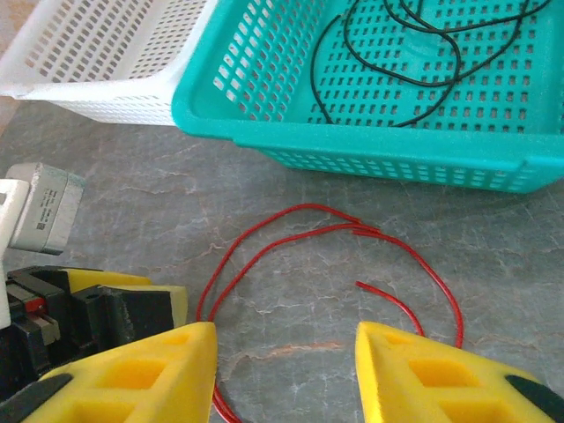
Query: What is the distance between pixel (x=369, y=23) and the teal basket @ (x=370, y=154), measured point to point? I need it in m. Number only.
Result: 0.234
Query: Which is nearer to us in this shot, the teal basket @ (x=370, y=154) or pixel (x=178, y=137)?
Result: teal basket @ (x=370, y=154)
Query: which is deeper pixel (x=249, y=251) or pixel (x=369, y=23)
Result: pixel (x=369, y=23)
